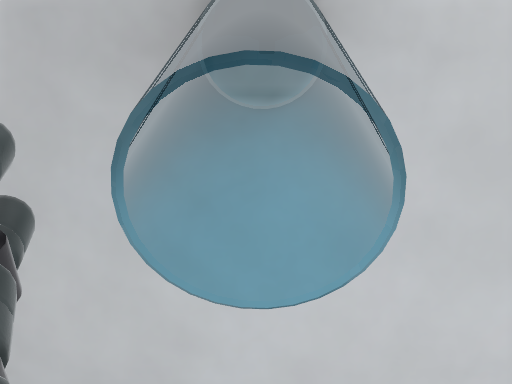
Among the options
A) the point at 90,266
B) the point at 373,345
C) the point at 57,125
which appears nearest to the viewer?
the point at 57,125

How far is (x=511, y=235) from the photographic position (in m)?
0.269

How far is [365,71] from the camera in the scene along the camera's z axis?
226mm

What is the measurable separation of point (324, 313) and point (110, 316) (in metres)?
0.134

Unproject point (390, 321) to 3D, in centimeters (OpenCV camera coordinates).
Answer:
(8.4, 8.1, 30.2)

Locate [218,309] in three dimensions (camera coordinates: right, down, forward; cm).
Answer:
(-2.3, 7.3, 29.9)

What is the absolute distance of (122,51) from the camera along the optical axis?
0.732 ft

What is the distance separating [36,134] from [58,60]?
42 mm

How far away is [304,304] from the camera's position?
296 millimetres

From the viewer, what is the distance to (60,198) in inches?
10.32

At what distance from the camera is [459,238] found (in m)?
0.270

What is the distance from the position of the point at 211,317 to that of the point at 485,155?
18.4cm

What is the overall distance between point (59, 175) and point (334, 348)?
0.655 feet

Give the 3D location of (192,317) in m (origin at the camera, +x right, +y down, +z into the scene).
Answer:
(-0.040, 0.079, 0.303)

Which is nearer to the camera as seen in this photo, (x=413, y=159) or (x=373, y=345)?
(x=413, y=159)

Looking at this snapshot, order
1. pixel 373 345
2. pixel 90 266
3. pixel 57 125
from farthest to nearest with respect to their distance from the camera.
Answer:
pixel 373 345 > pixel 90 266 > pixel 57 125

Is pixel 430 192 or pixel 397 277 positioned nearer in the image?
pixel 430 192

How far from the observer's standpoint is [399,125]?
0.238 metres

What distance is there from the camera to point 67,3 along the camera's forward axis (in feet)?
0.699

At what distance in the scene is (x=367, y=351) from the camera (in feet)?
1.033

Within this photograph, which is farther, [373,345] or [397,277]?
[373,345]

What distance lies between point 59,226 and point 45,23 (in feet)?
0.363
